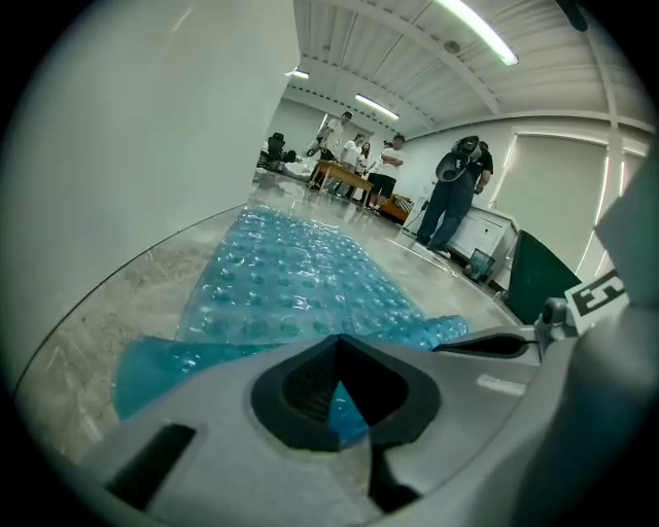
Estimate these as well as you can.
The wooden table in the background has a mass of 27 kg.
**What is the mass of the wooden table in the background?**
27 kg

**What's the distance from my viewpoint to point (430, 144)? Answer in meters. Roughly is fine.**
3.1 m.

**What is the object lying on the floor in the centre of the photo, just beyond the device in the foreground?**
It is a sheet of translucent blue bubble wrap.

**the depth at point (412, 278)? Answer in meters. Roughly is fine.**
0.5 m.

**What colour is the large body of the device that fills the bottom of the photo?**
The large body of the device is grey.

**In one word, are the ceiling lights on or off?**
On

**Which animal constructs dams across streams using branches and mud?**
The beaver

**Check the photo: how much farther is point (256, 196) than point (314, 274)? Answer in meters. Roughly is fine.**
0.4 m.

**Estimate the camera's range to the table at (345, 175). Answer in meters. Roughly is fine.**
2.0 m.

